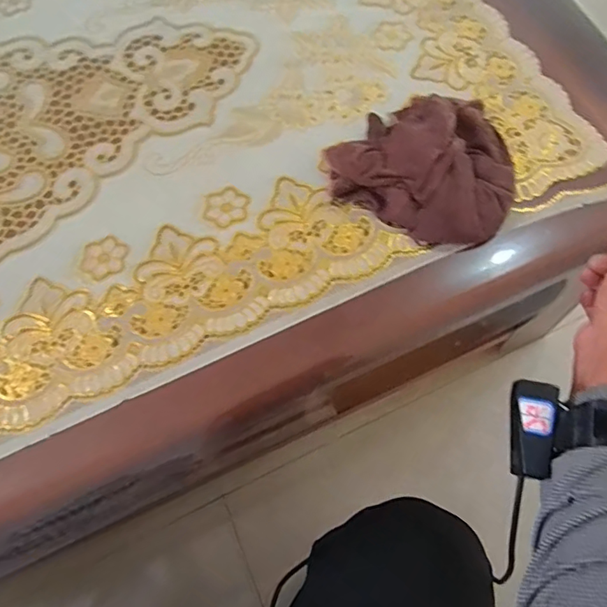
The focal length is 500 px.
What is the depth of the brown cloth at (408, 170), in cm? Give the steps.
Edges: (325, 165), (514, 165)
Physical size ≈ 17.7 cm
Apparent size = 514 - 325 = 189 px
Distance from the camera = focal length * physical size / apparent size = 500 * 17.7 / 189 = 46.8 cm
